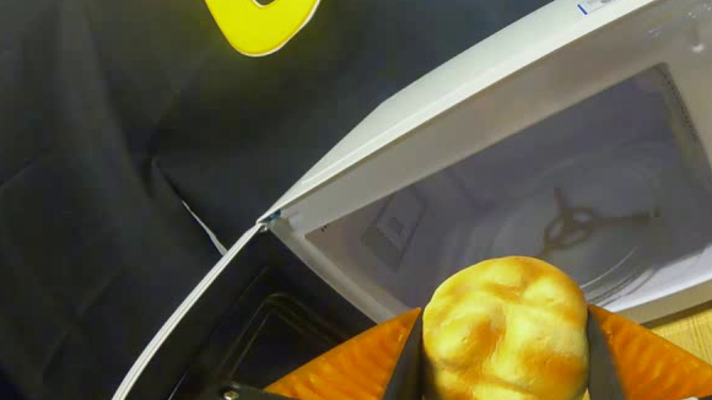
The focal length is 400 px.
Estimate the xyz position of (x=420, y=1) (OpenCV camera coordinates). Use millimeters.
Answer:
(70, -310, 488)

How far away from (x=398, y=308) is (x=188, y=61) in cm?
71.2

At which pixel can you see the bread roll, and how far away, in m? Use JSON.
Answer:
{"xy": [505, 346], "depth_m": 0.106}

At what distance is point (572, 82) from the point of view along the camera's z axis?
12.5 cm

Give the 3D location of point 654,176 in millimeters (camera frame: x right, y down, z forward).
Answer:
(267, -19, 291)

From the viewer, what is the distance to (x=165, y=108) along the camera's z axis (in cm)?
82.8

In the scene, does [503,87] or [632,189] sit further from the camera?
[632,189]

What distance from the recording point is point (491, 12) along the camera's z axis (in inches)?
17.80

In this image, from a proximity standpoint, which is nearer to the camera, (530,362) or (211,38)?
(530,362)

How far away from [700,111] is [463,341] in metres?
0.134

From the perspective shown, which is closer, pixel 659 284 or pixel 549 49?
pixel 549 49

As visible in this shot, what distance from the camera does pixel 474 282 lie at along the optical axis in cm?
12.8

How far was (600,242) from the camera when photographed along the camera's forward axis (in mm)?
287

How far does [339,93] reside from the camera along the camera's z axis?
0.630 m

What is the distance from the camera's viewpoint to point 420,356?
11.8cm

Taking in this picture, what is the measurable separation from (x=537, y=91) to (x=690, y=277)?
188 millimetres

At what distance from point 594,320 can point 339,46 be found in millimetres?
579

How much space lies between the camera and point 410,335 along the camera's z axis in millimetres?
125
